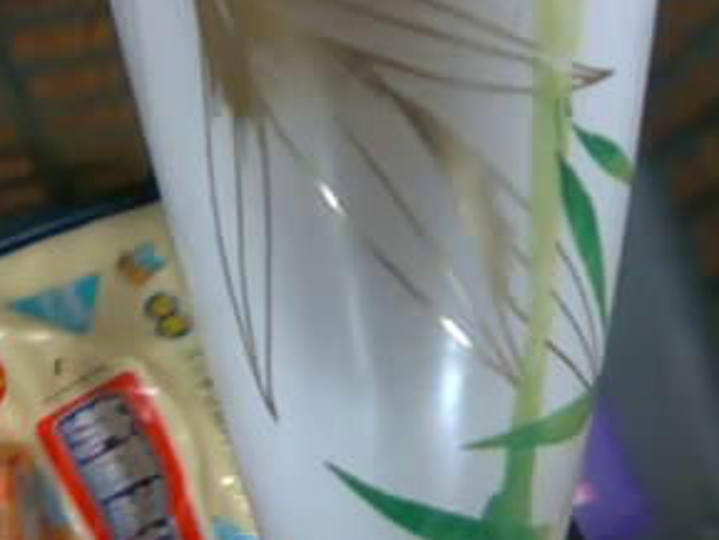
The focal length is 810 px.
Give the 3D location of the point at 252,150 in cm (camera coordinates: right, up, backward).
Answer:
(-0.8, 0.9, -5.9)

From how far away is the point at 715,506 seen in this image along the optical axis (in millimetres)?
337

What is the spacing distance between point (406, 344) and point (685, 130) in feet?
1.03

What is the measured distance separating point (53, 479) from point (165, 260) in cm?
8.2

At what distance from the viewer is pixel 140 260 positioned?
296mm

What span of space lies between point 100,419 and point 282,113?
23.7 cm

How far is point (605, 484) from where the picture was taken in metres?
0.34

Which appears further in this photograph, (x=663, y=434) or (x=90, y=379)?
(x=663, y=434)

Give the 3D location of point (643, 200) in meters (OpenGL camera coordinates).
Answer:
(0.129, 0.032, -0.359)

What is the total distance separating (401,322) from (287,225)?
0.01 meters

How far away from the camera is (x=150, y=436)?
271 millimetres

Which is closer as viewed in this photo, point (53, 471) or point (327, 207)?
point (327, 207)

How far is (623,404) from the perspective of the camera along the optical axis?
1.127 feet

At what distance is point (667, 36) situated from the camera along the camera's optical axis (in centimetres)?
29.5

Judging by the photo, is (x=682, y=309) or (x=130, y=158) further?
(x=682, y=309)

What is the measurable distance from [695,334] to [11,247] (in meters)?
0.28

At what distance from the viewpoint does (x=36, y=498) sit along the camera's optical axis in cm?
27.4

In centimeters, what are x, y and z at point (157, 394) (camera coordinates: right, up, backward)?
(-6.6, -4.1, -27.2)

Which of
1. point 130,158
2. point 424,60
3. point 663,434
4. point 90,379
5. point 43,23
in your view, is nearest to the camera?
point 424,60

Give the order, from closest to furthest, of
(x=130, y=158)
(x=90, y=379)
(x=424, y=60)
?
(x=424, y=60)
(x=90, y=379)
(x=130, y=158)

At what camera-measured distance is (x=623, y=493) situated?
335 mm

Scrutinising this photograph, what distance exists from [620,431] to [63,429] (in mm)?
220

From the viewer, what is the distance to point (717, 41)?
0.29 m
